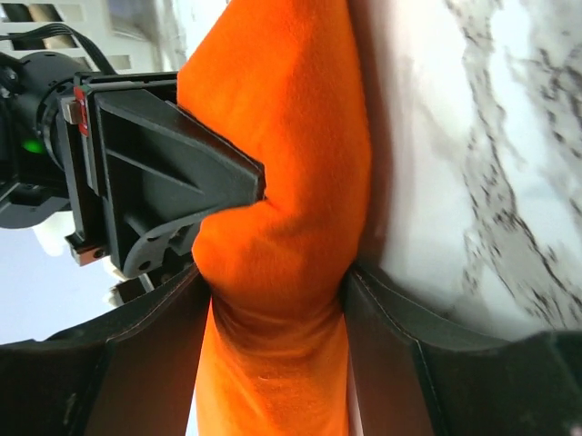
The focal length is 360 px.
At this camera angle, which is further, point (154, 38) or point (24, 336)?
point (24, 336)

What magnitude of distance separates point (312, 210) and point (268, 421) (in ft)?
0.303

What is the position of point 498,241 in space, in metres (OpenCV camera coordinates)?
(0.052, 0.005, 0.089)

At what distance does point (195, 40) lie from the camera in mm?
270

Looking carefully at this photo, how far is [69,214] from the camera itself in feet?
1.300

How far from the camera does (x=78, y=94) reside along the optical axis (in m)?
0.144

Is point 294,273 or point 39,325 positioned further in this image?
point 39,325

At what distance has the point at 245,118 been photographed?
11.1 centimetres

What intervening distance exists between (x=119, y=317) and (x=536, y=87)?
108mm

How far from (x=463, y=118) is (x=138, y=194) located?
0.146 m

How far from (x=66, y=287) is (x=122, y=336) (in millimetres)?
654

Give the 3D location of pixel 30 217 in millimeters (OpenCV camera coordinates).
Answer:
(-181, -3, 242)

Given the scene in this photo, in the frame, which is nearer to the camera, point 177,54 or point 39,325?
point 177,54

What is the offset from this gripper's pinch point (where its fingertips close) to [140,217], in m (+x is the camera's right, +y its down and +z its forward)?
(-0.068, -0.021, 0.024)

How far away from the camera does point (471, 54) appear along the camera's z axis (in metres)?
0.085

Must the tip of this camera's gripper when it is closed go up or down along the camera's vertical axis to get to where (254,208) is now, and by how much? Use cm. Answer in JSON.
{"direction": "up", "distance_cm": 2.3}

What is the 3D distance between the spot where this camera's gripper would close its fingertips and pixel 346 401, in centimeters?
7.2

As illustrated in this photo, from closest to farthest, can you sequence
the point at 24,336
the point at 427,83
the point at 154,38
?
the point at 427,83, the point at 154,38, the point at 24,336

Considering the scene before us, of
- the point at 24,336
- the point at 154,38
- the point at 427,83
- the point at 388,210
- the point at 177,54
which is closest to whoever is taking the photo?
the point at 427,83

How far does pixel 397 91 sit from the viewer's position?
107mm

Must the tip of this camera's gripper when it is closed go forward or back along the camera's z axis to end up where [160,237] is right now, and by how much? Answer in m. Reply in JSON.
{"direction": "forward", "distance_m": 0.031}

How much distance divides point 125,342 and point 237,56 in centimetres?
8.4

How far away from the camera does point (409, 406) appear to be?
0.066 metres

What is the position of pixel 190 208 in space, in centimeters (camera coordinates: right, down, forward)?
(-4.4, -0.6, 15.1)

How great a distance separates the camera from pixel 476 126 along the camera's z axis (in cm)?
8.8

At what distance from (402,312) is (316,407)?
0.256ft

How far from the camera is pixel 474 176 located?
9.2cm
